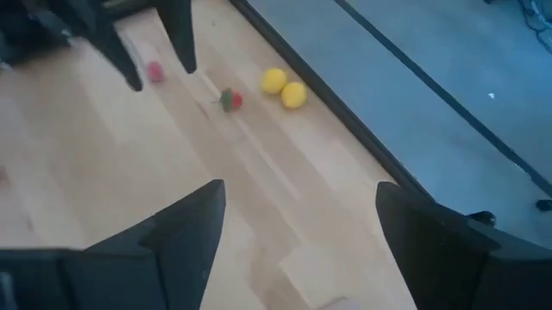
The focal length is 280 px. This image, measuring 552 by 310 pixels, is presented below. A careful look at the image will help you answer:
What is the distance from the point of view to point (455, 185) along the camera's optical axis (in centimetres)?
149.6

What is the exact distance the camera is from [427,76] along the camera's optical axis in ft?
5.965

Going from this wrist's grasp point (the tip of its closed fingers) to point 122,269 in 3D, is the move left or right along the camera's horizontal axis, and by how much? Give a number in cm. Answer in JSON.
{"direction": "left", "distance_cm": 3.9}

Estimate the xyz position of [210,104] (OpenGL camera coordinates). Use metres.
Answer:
(-0.116, 0.089, -0.494)

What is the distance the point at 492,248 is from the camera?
2.38 inches

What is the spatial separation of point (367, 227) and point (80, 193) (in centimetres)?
43.2

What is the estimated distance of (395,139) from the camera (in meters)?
1.585

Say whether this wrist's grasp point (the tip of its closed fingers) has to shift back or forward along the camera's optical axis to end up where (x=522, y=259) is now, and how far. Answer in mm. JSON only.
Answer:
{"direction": "back", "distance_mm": 54}

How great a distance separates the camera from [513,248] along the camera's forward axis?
0.061 m

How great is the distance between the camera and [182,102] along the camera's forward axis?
1.605 feet

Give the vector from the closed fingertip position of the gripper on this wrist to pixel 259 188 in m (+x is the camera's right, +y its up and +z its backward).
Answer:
(-0.037, -0.035, -0.332)

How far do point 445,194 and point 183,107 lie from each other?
1474mm

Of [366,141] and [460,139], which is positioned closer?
[366,141]

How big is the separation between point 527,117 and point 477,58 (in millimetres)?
509

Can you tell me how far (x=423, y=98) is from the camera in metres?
1.747

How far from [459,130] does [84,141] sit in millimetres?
1872

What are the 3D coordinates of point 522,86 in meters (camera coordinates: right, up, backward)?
(1.667, 0.460, -1.866)

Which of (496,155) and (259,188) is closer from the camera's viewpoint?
(259,188)

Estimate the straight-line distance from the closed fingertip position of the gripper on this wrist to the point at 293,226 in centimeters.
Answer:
32.6

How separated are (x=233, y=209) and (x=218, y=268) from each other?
84 millimetres

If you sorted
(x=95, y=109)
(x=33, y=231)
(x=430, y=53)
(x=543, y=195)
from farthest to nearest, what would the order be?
1. (x=430, y=53)
2. (x=543, y=195)
3. (x=95, y=109)
4. (x=33, y=231)

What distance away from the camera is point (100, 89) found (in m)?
0.479

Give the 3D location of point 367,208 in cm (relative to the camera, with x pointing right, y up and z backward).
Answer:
(14.8, -8.8, -44.8)

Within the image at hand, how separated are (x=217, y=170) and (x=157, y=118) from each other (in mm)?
141

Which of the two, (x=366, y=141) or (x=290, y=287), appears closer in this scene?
(x=290, y=287)

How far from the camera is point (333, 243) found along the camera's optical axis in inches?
16.47

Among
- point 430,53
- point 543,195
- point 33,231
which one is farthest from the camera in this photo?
point 430,53
